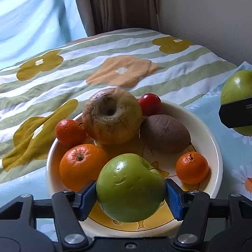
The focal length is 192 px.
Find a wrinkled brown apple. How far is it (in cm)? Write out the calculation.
Position in the image: (112, 116)
Opposite edges: (85, 129), (139, 105)
Apparent size = sqrt((139 - 85)**2 + (129 - 105)**2) = 59 px
Actual size ~ 6.9 cm
Distance from the camera = focal length * actual size / apparent size = 192 * 6.9 / 59 = 22.5 cm
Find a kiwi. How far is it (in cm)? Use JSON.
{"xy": [165, 134], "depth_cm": 21.6}
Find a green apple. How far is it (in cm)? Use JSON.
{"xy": [130, 183], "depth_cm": 12.0}
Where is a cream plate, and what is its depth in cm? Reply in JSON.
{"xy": [216, 157], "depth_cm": 19.3}
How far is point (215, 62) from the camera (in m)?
0.681
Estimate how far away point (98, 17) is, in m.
1.163
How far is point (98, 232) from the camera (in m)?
0.154
